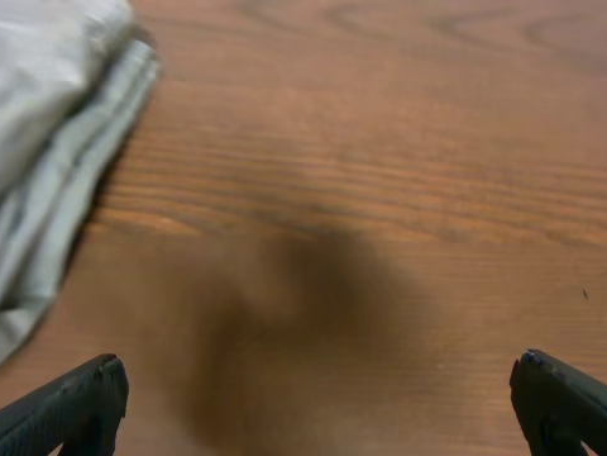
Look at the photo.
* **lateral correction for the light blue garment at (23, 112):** Left.
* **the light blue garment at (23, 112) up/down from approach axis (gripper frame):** Up: 3.0 cm.
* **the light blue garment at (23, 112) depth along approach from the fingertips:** 16.3 cm.
